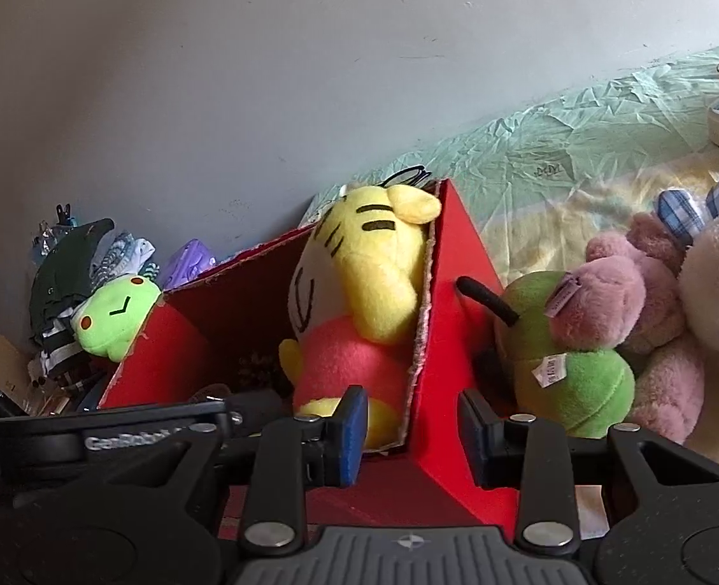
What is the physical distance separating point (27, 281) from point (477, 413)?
151.9cm

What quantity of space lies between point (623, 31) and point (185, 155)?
728mm

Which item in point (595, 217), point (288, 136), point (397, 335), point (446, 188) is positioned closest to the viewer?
point (397, 335)

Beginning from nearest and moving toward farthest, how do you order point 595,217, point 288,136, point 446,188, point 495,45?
point 446,188 < point 595,217 < point 495,45 < point 288,136

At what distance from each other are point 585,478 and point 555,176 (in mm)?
425

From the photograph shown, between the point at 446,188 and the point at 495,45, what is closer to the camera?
the point at 446,188

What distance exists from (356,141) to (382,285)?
53.6 centimetres

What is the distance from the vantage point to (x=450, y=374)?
20.4 centimetres

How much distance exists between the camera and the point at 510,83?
1.904ft

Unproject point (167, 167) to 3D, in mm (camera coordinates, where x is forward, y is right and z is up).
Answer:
(805, -358, 225)

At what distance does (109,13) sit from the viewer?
60.7 cm

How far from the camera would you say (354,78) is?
0.629 m

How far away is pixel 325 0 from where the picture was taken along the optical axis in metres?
0.554

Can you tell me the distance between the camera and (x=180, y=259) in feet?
2.435

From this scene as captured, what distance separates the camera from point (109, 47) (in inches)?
25.67

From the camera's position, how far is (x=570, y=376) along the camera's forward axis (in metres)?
0.185

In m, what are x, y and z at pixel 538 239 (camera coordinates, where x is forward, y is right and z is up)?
(0.394, 0.156, 0.046)

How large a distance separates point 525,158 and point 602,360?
1.230 ft

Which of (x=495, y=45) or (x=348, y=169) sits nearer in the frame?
(x=495, y=45)

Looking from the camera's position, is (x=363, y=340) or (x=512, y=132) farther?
(x=512, y=132)

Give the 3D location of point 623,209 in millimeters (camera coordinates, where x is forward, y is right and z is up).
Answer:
(358, 225, 71)

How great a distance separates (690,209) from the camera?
0.230 m

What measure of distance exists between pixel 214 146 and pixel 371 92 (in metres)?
0.293
